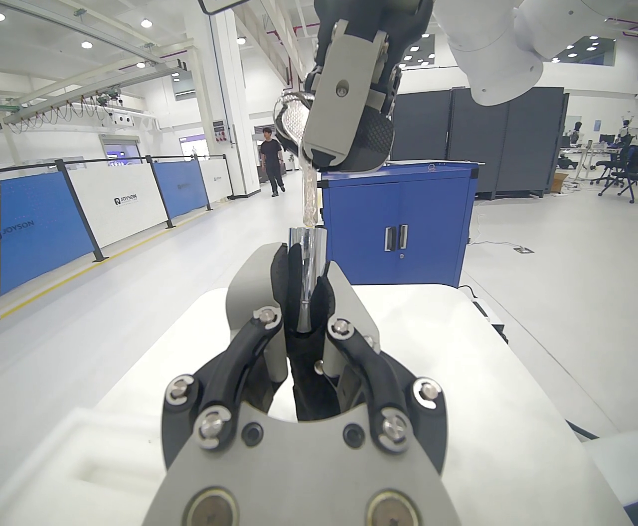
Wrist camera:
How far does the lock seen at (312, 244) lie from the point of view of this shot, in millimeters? Approx. 108 millimeters.
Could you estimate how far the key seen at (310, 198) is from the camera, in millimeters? Approx. 113 millimeters.
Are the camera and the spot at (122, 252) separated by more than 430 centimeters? No.
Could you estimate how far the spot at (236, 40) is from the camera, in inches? Approx. 168 inches.
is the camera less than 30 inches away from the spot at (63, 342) No.
